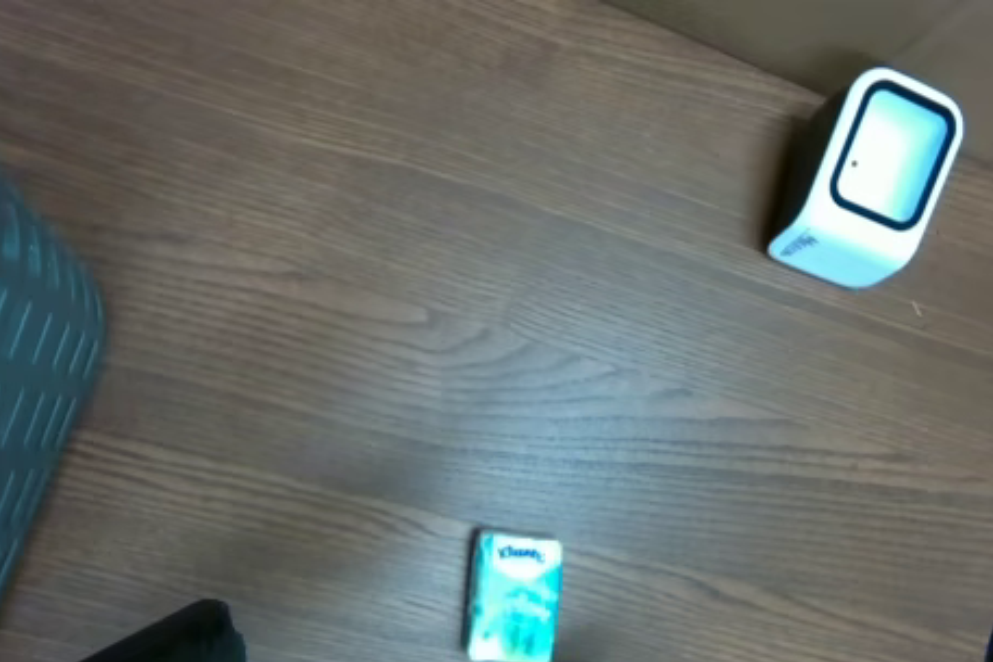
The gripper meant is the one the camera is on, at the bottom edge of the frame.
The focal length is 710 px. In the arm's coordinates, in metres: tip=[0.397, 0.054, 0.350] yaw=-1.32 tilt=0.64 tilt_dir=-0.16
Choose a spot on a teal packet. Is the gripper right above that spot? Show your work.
Teal packet: pixel (516, 587)
Going straight down, the gripper lands at: (418, 513)
Gap right in the image ≈ 0.056 m
Gap up in the image ≈ -0.042 m
Image right, in the arm's axes = (cos(yaw), sin(yaw)) = (cos(-1.32), sin(-1.32)) = (0.248, -0.969)
Image up, in the arm's axes = (-sin(yaw), cos(yaw)) = (0.969, 0.248)
Move = gap right · image right + gap up · image up = 0.056 · (0.248, -0.969) + (-0.042) · (0.969, 0.248) = (-0.027, -0.065) m
Target = tip + move = (0.397, 0.054) + (-0.027, -0.065) = (0.370, -0.011) m
Distance to move = √((-0.027)² + (-0.065)²) = 0.070 m
Lined up (within 0.02 m)? 0.070 ≥ 0.02, so no
